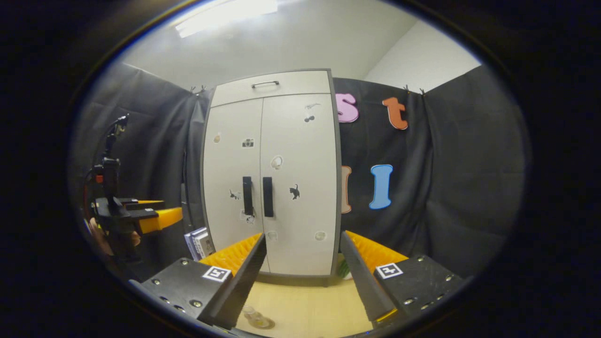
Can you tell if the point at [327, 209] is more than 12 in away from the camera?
yes
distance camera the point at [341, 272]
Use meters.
0.584 m
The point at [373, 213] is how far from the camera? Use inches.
32.6 in
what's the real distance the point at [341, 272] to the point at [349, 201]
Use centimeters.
46.3 cm
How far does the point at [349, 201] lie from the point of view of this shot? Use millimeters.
841 mm
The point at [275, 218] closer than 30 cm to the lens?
no
